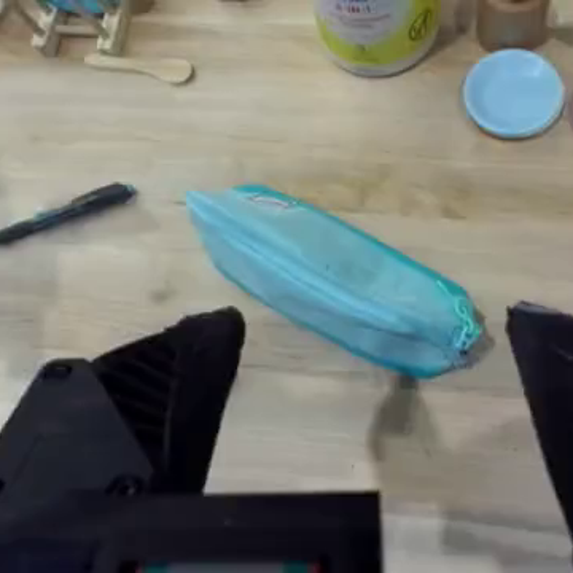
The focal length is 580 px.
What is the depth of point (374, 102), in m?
0.51
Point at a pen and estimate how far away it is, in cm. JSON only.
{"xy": [64, 215], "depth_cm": 51.0}
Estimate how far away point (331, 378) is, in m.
0.45
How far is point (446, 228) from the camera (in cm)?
46.9
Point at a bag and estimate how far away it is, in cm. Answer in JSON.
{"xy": [331, 279], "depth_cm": 37.3}
